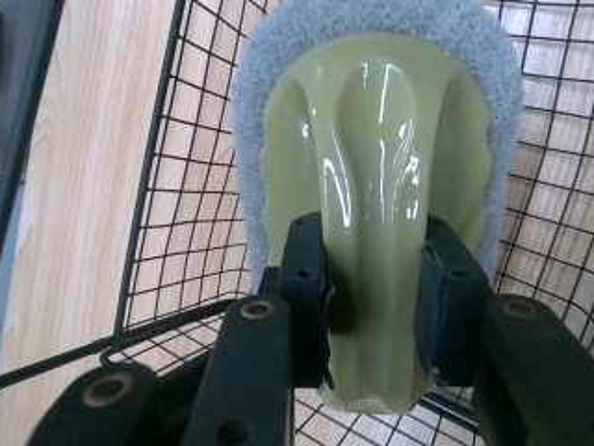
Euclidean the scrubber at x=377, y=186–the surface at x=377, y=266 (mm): 17
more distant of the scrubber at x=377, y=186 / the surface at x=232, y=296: surface at x=232, y=296
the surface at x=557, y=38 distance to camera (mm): 143
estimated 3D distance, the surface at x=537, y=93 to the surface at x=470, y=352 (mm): 119
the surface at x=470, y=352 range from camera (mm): 76
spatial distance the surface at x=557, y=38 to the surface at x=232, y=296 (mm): 190
